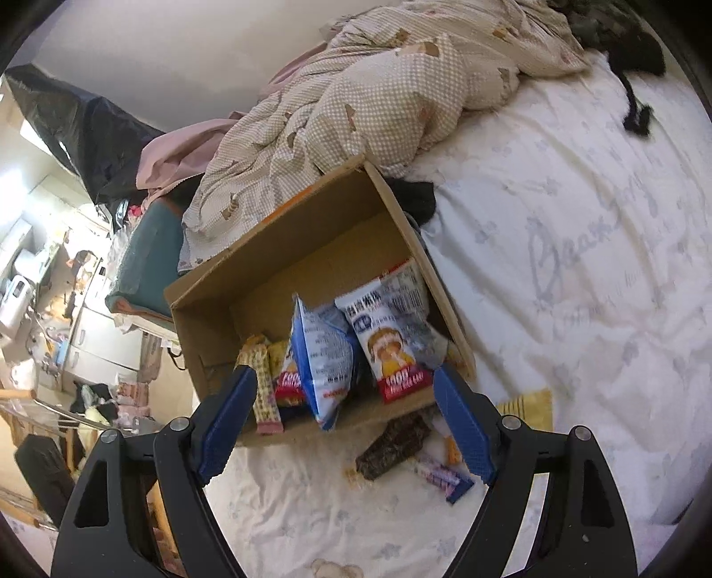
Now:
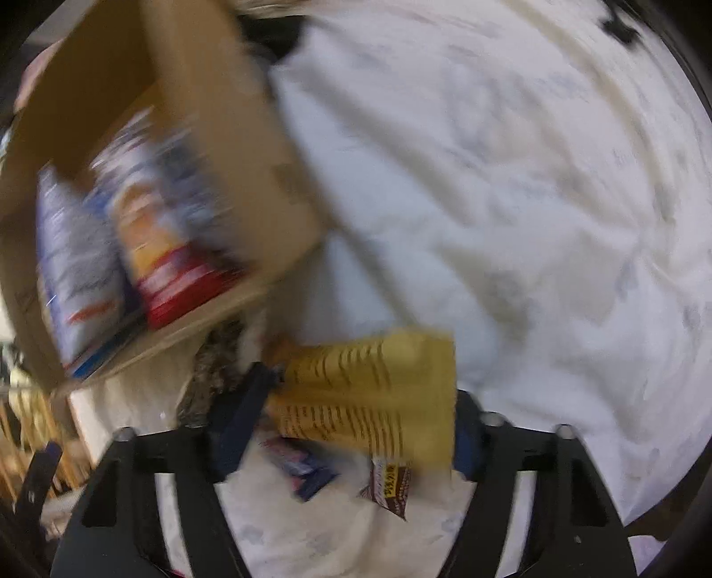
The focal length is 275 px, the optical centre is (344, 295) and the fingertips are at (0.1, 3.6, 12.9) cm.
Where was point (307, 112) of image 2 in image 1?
[450, 273]
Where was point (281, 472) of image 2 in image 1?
[437, 489]
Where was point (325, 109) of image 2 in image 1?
[460, 270]
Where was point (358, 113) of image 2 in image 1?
[482, 277]
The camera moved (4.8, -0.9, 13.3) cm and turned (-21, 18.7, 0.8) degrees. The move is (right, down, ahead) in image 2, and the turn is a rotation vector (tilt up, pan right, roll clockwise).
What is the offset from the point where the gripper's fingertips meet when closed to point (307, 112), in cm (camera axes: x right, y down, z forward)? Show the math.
Same point in image 1: (450, 273)
Lens distortion: too large to triangulate
Depth ≈ 15.5 cm
Right of the camera ≈ -2.5 cm
Down from the camera ≈ -12.4 cm
Offset = (right, down, depth) - fingertips = (-2.5, -12.4, 15.5) - (0.1, 3.6, 12.9) = (-2.6, -16.0, 2.6) cm
If I closed now, would that point be between the fingertips? no
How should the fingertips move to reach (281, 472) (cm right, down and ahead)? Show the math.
Same point in image 1: (437, 489)
Lens distortion: too large to triangulate
Depth ≈ 14.5 cm
Right of the camera ≈ -4.0 cm
Down from the camera ≈ 11.2 cm
Offset = (right, down, depth) - fingertips = (-4.0, 11.2, 14.5) - (0.1, 3.6, 12.9) = (-4.1, 7.6, 1.6) cm
If I closed now, would that point be between the fingertips? no
